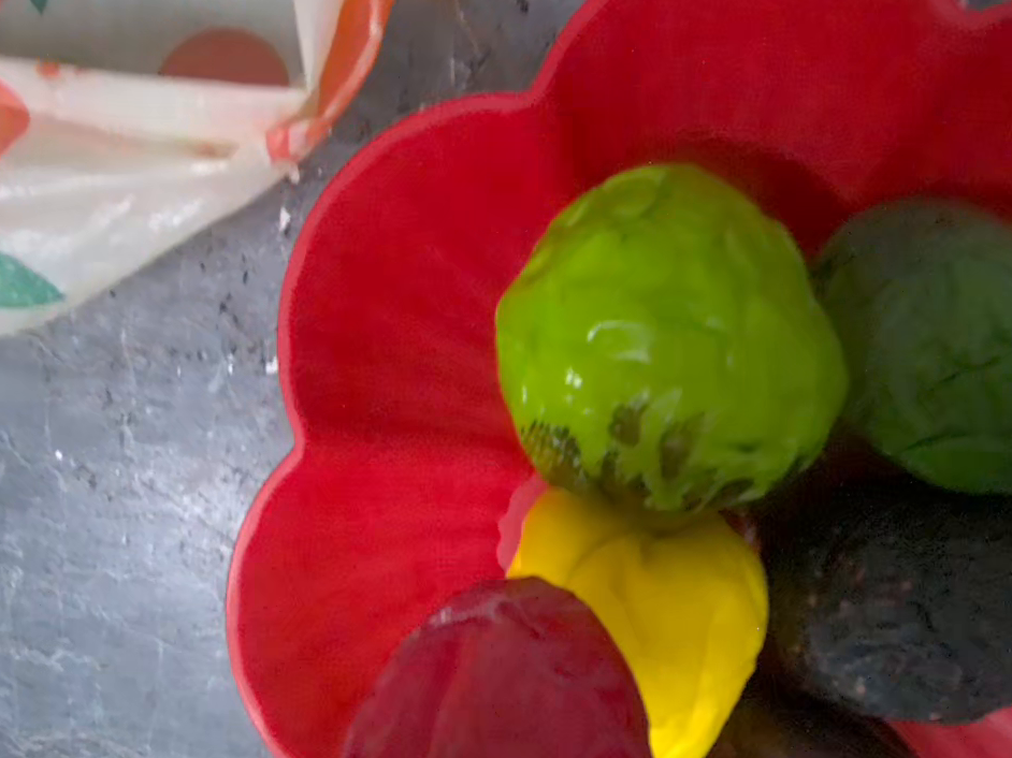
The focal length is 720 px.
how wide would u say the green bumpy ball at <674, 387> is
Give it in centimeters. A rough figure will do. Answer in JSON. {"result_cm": 6}
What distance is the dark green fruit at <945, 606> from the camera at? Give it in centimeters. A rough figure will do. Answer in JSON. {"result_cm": 15}
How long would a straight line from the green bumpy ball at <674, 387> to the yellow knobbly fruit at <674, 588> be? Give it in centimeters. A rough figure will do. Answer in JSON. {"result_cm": 4}
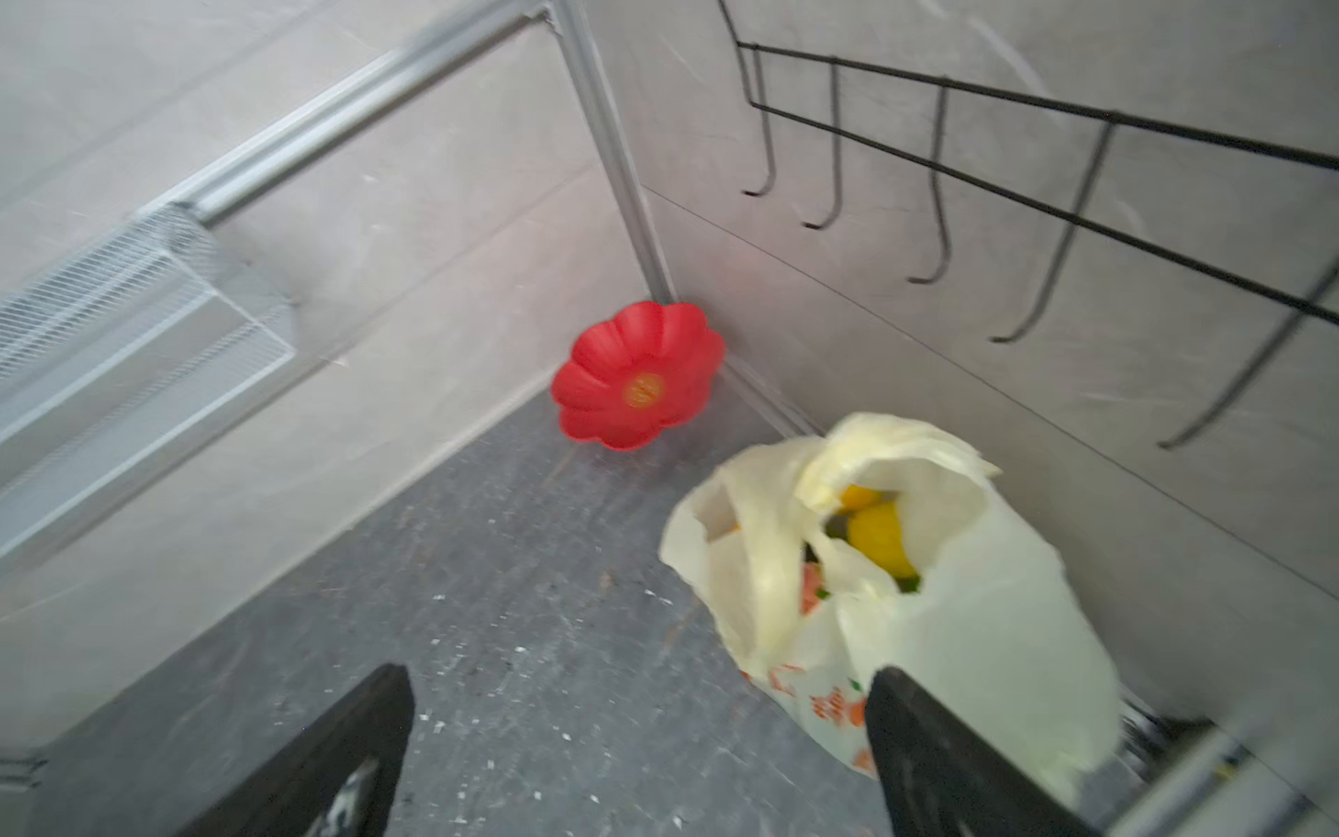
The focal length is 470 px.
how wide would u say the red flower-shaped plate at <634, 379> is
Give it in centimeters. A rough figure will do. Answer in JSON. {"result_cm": 24}
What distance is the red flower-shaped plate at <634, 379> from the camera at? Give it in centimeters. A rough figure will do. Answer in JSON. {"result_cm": 72}
